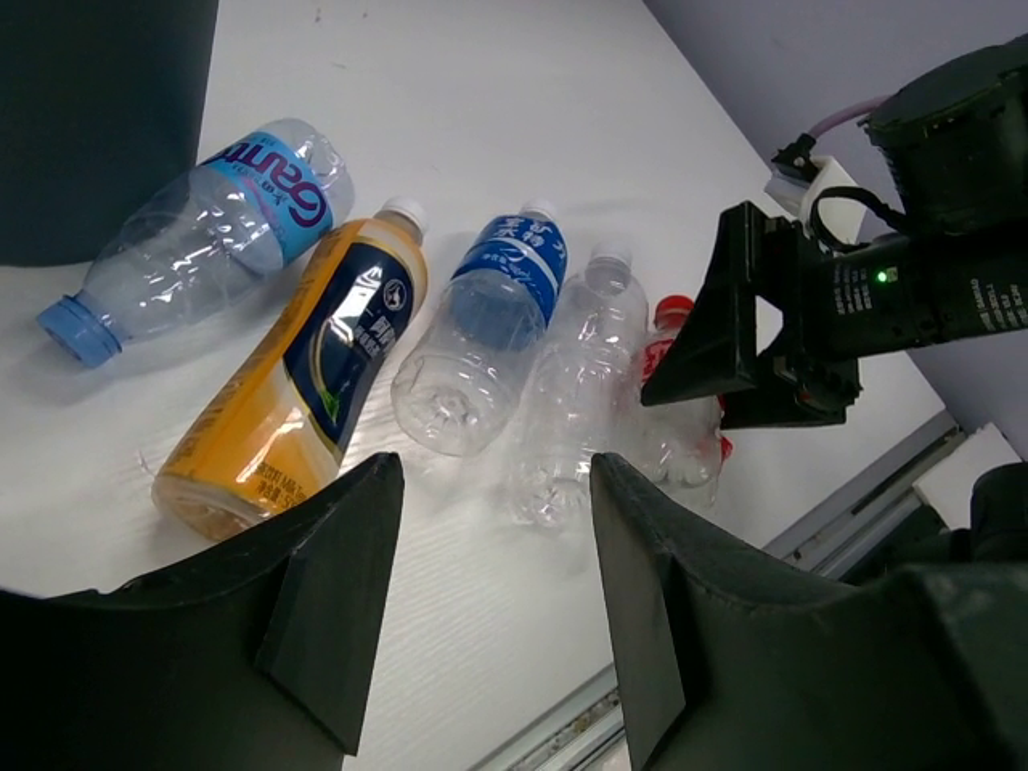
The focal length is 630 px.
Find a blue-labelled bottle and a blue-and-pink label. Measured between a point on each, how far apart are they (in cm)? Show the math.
Blue-labelled bottle: pixel (458, 384), depth ≈ 31.3 cm
Blue-and-pink label: pixel (269, 172), depth ≈ 30.7 cm
Difference across the image ≈ 13.9 cm
Depth difference = 31.3 − 30.7 = 0.6 cm
Straight-line distance = √(difference across the image² + depth difference²) = √(13.9² + 0.6²) = 13.9 cm
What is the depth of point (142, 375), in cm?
30.2
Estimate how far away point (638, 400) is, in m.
0.383
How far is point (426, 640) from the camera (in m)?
0.302
